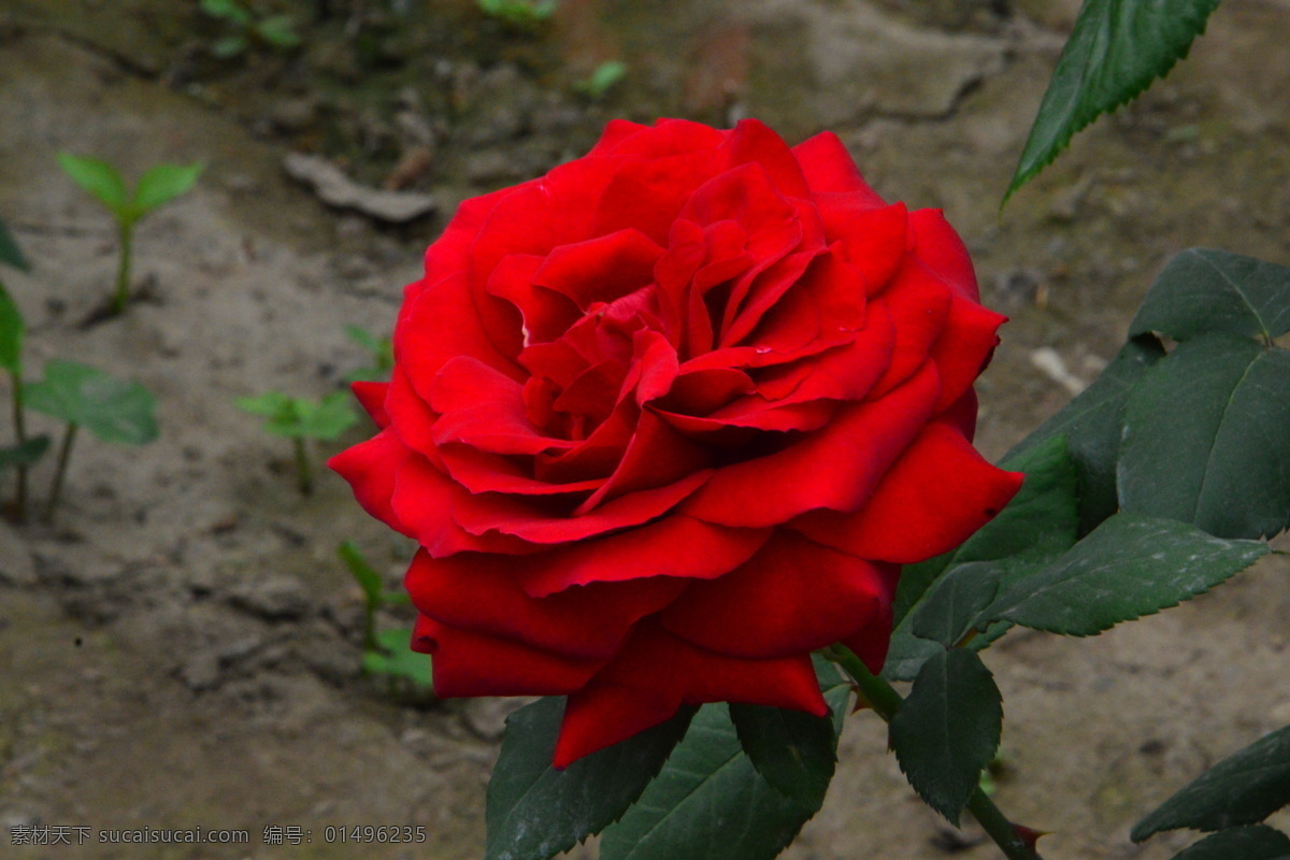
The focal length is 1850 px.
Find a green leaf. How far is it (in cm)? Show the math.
Pixel: (1122, 575)
Opposite edges: (983, 614), (1264, 544)
Apparent size = √((1264 - 983)² + (614 - 544)²) = 290 px
Real size ≈ 4.8 cm
Depth = focal length · real size / apparent size = 1850 · 4.8 / 290 = 30.6 cm
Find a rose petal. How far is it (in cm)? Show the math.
Pixel: (528, 615)
Opposite edges: (406, 587), (670, 602)
Apparent size = √((670 - 406)² + (602 - 587)²) = 264 px
Real size ≈ 4.1 cm
Depth = focal length · real size / apparent size = 1850 · 4.1 / 264 = 28.7 cm
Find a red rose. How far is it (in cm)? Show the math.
Pixel: (677, 425)
Opposite edges: (414, 635), (950, 228)
Apparent size = √((950 - 414)² + (635 - 228)²) = 673 px
Real size ≈ 10.6 cm
Depth = focal length · real size / apparent size = 1850 · 10.6 / 673 = 29.1 cm
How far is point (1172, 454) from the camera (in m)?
0.338
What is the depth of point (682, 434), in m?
0.288
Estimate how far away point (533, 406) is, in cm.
30.1
